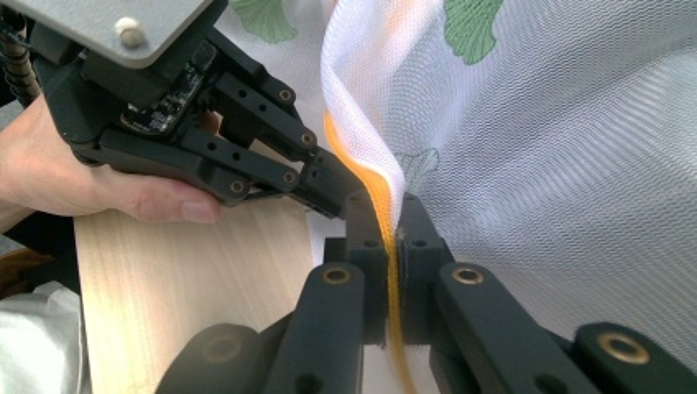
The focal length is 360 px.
- As seen in the photo, which lies farther from the camera: the surface at (x=211, y=50) or the surface at (x=79, y=294)?
- The farther one is the surface at (x=79, y=294).
- As seen in the photo, which lies farther from the camera: the surface at (x=278, y=119) or the surface at (x=138, y=266)?
- The farther one is the surface at (x=138, y=266).
- As seen in the photo, which lies farther from the camera: the surface at (x=163, y=255) or the surface at (x=76, y=189)?
- The farther one is the surface at (x=163, y=255).
- how far away is the surface at (x=268, y=99) from the camera in this shot
- That's 16.6 centimetres.
- Find the distance between the surface at (x=163, y=255) and the surface at (x=268, y=99).
- Estimated: 11.2 centimetres.
- Give the 3D distance separating the surface at (x=211, y=50) and the surface at (x=278, y=119).
- Straight line: 3.9 centimetres.
- How far is it from the surface at (x=138, y=266) over to the surface at (x=79, y=294)?
- My estimate is 13.3 centimetres.
